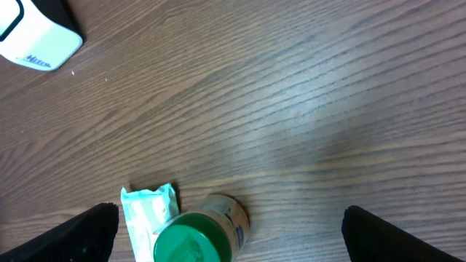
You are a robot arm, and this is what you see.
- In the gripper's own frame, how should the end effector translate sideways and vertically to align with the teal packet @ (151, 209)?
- left 9.4 cm and down 12.7 cm
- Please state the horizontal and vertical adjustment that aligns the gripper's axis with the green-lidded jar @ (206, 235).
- left 2.0 cm and down 8.4 cm
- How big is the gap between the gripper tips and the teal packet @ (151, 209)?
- about 21.0 cm
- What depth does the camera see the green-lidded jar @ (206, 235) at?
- about 18.9 cm
